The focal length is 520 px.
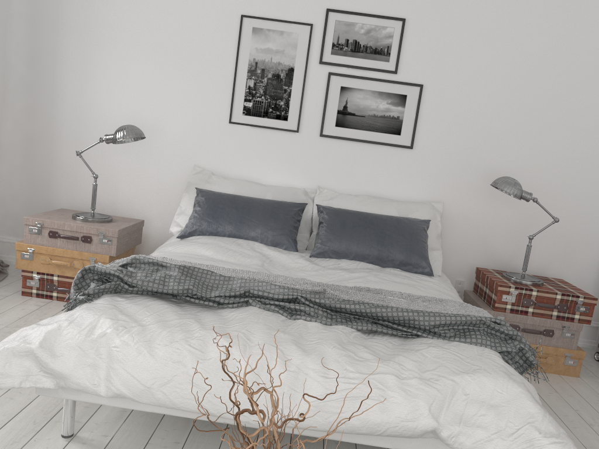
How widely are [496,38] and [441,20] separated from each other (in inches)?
17.1

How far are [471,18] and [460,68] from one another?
363 millimetres

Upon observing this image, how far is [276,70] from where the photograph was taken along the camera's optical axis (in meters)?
3.95

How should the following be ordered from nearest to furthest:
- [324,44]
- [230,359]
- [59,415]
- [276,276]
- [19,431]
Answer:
1. [230,359]
2. [19,431]
3. [59,415]
4. [276,276]
5. [324,44]

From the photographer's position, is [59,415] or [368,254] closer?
[59,415]

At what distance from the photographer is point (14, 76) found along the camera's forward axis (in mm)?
4057

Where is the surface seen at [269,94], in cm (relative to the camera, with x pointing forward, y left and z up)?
(398, 23, 100)

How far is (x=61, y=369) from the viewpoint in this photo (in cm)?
184

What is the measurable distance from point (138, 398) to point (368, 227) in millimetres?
2059

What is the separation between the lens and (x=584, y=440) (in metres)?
2.61

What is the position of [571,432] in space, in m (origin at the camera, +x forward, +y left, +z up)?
(2.68, -1.41, -1.08)

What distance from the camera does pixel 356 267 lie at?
11.1ft

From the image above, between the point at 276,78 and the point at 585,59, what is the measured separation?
230cm

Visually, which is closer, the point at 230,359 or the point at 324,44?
the point at 230,359

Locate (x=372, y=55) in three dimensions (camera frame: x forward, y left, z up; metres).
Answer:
(3.90, -0.55, 1.27)

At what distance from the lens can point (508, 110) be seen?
392cm

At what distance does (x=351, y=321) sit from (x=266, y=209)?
1465 millimetres

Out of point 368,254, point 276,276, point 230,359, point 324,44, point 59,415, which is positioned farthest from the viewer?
point 324,44

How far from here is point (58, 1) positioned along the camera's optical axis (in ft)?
13.0

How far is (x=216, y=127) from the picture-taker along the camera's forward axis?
13.2ft

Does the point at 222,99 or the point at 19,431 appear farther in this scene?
the point at 222,99

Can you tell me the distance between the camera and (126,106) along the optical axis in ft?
13.3

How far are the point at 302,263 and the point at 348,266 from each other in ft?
1.06
